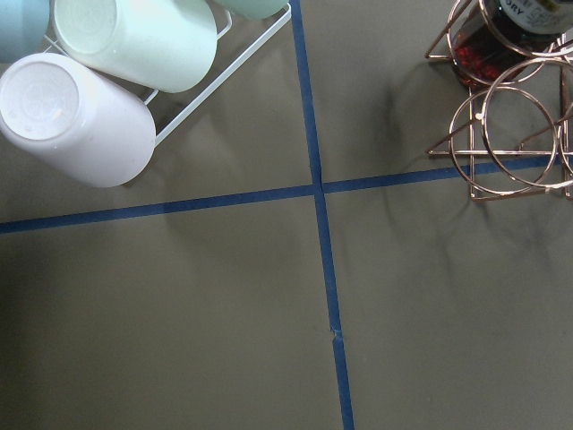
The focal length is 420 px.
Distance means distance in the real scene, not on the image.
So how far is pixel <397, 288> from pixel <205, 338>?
18.3 cm

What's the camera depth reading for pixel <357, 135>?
38.8 cm

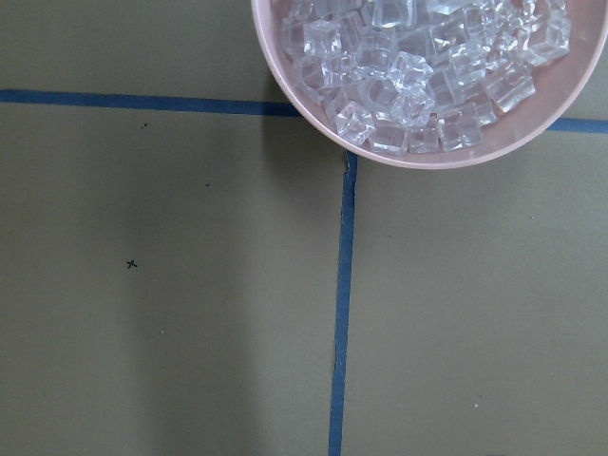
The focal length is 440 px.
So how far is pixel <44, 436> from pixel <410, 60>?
39.7 cm

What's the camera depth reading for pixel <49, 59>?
33.3 cm

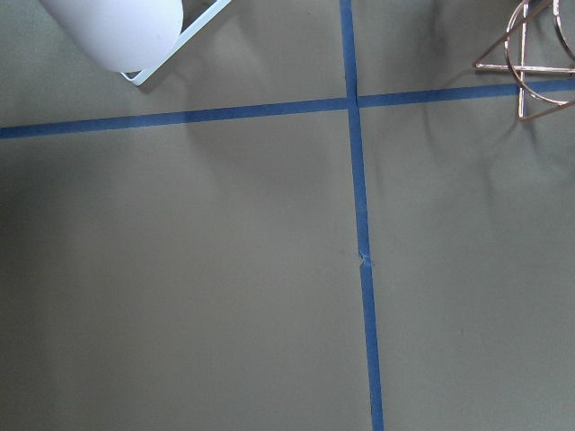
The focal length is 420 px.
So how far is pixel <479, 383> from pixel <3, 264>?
43.0 cm

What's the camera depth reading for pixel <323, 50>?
35.7 cm

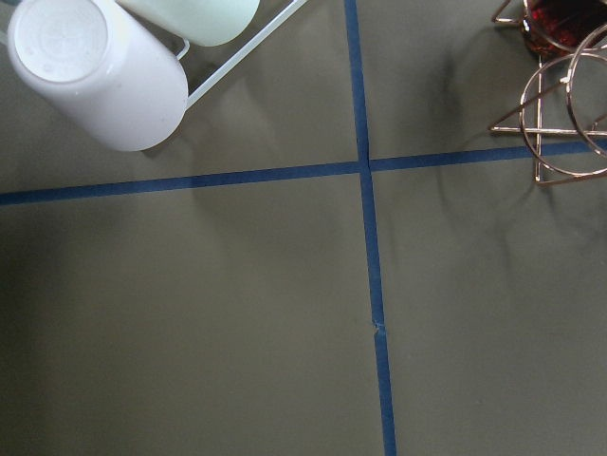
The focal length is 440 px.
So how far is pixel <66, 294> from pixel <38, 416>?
10.7 cm

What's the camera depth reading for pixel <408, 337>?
36.7 cm

